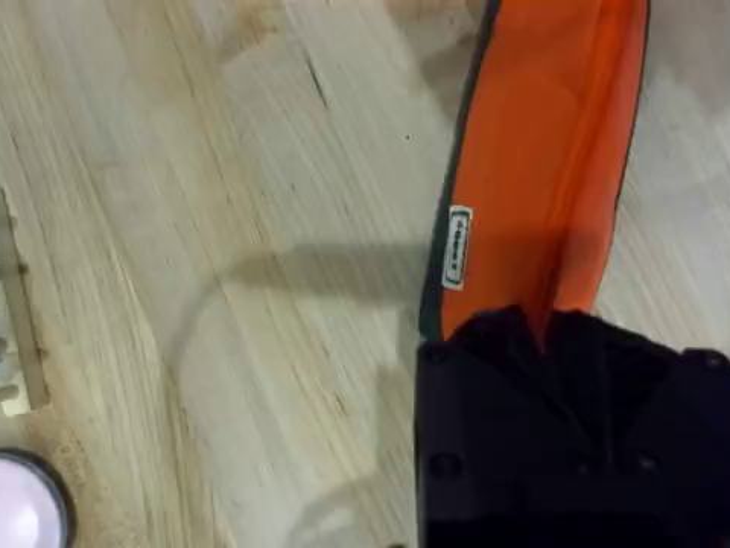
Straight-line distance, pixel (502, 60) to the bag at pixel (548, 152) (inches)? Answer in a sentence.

The real-world distance between pixel (502, 60) and the bag at pixel (548, 152) is approximately 2.2 in.

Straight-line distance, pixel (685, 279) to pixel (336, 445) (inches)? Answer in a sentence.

The real-world distance between pixel (685, 279) and pixel (336, 445) is approximately 8.0 in.

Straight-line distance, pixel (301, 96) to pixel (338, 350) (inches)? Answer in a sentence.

The real-world distance between pixel (301, 96) and pixel (338, 350) is approximately 5.5 in.

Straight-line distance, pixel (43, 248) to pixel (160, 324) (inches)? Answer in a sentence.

The real-world distance between pixel (43, 248) and pixel (160, 324) is approximately 3.1 in.

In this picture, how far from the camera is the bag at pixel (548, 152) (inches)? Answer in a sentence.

The distance between the lens and the bag at pixel (548, 152) is 8.0 in.

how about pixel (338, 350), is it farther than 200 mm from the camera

yes

